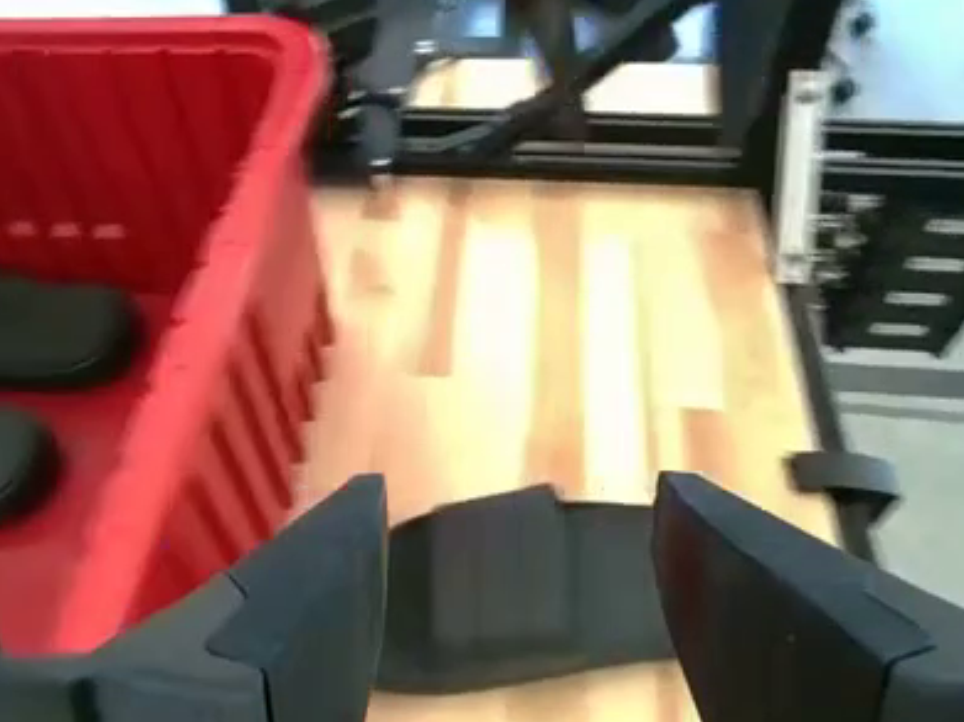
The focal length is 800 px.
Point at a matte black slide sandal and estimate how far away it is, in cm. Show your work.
Location: (521, 580)
Edges: (497, 495), (527, 680)
Span in the image = √((527 − 497)² + (680 − 495)²) = 187 px
Actual span ≈ 9.2 cm
Depth = focal length × actual span ÷ span in the image = 800 × 9.2 ÷ 187 = 39.4 cm
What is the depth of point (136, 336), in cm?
54.5
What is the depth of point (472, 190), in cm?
66.6
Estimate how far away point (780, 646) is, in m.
0.072
